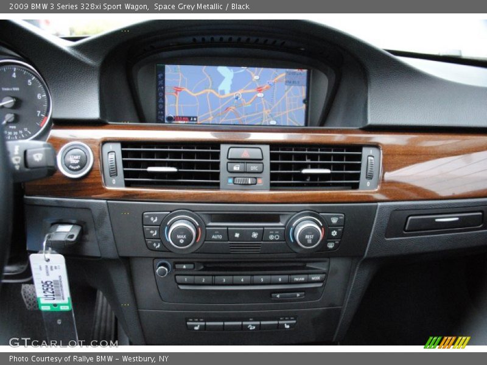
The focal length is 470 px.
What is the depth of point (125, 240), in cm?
59.8
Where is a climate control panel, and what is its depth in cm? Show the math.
Location: (242, 233)
Endpoints: (143, 233), (343, 231)
Size in the image = √((343 - 143)² + (233 - 231)²) = 200 px
Real size ≈ 25.3 cm
Depth = focal length × real size / size in the image = 470 × 25.3 / 200 = 59.5 cm
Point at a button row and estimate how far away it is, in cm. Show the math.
Location: (249, 279)
Endpoints: (176, 280), (324, 277)
Size in the image = √((324 - 176)² + (280 - 277)²) = 148 px
Real size ≈ 20.0 cm
Depth = focal length × real size / size in the image = 470 × 20.0 / 148 = 63.5 cm
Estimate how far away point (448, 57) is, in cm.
69.1
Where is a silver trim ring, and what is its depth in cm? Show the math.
Location: (81, 171)
Endpoints: (61, 173), (89, 147)
Size in the image = √((89 - 61)² + (173 - 147)²) = 38 px
Real size ≈ 4.7 cm
Depth = focal length × real size / size in the image = 470 × 4.7 / 38 = 58.1 cm
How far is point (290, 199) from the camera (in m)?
0.594
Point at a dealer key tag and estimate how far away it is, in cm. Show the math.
Location: (53, 295)
Endpoints: (45, 239), (64, 344)
Size in the image = √((64 - 45)² + (344 - 239)²) = 107 px
Real size ≈ 13.8 cm
Depth = focal length × real size / size in the image = 470 × 13.8 / 107 = 60.6 cm
